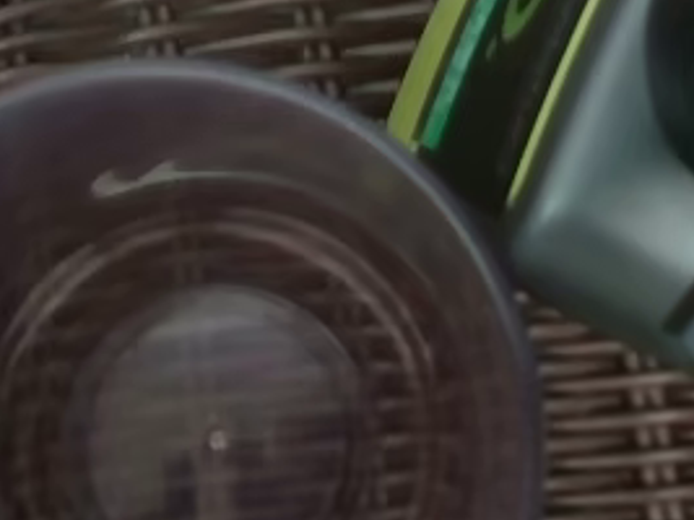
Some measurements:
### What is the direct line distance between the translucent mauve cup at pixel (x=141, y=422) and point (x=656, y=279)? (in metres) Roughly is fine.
0.11m

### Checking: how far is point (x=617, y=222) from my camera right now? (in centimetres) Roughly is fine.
14cm

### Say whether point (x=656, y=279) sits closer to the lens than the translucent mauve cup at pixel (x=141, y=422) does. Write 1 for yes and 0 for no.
1

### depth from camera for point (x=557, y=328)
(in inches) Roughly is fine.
10in

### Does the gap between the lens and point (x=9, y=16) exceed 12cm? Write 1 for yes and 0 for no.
1

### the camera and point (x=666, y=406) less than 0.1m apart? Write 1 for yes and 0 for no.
0

